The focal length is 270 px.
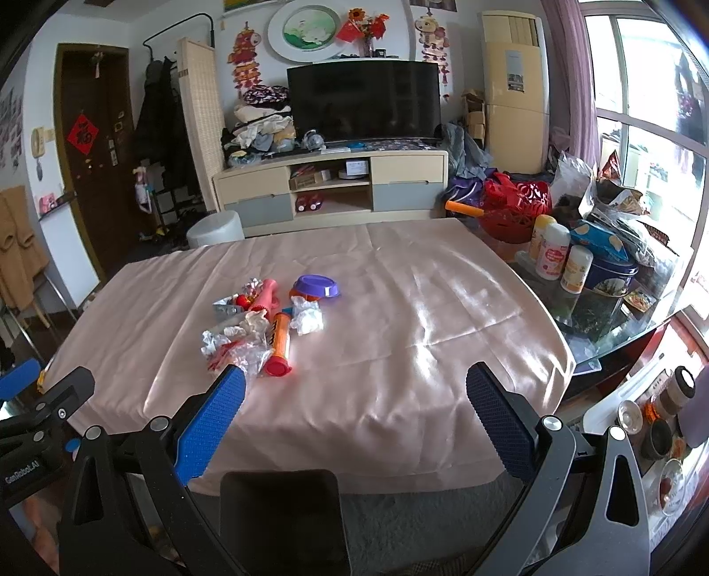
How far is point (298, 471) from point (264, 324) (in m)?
0.23

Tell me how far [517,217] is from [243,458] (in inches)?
26.07

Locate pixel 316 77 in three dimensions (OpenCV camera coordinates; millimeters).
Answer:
(-260, -1480, 1448)

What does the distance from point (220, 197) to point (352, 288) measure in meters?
1.48

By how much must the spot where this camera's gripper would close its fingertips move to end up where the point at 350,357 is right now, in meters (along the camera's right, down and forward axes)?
(-0.005, 0.046, 0.208)

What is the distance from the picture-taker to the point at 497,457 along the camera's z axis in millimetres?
333

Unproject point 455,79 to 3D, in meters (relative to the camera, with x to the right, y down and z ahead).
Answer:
(0.793, -1.661, 1.538)

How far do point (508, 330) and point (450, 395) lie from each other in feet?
0.47

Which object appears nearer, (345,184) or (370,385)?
(370,385)

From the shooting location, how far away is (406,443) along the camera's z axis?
0.29 m

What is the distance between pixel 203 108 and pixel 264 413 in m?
1.81

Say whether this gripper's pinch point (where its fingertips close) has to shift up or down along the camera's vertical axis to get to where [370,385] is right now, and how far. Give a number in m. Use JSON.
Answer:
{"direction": "down", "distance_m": 0.071}

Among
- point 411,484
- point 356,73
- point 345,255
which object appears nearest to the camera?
point 411,484

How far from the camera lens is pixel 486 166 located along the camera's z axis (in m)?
1.53

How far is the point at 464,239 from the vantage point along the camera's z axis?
0.57 m

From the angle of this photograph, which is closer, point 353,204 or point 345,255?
point 345,255

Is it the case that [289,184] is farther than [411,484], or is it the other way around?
[289,184]

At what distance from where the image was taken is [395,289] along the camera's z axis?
1.461ft

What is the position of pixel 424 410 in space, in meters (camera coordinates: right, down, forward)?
(0.076, 0.129, 0.269)

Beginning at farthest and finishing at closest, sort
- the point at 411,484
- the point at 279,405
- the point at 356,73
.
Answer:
the point at 356,73
the point at 411,484
the point at 279,405

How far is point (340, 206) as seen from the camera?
1.74 meters

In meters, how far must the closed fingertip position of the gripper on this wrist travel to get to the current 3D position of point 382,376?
0.19

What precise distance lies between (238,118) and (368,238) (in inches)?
64.17

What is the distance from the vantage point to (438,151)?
1.44 metres

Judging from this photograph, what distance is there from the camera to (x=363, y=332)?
37.2cm

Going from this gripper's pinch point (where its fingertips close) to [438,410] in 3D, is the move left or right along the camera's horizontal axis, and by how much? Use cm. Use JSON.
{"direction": "right", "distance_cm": 9.2}

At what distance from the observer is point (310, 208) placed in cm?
172.1
